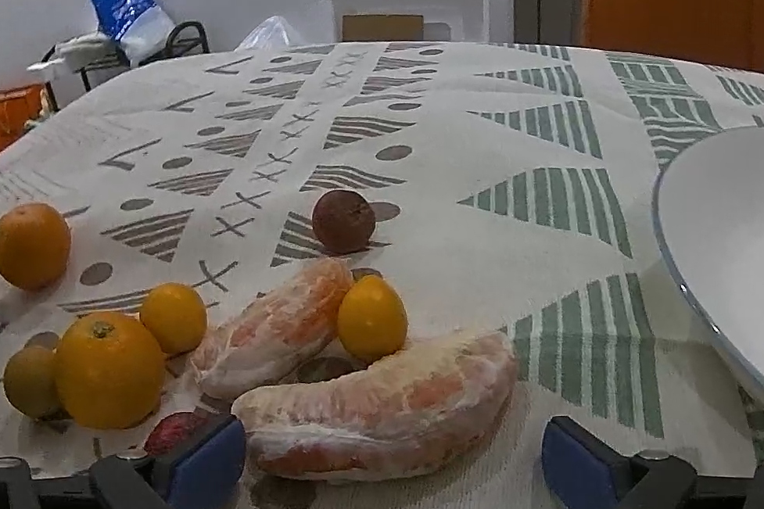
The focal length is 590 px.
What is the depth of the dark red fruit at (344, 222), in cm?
24.1
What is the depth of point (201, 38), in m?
1.74
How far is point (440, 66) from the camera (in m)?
0.41
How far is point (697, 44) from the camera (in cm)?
57.8
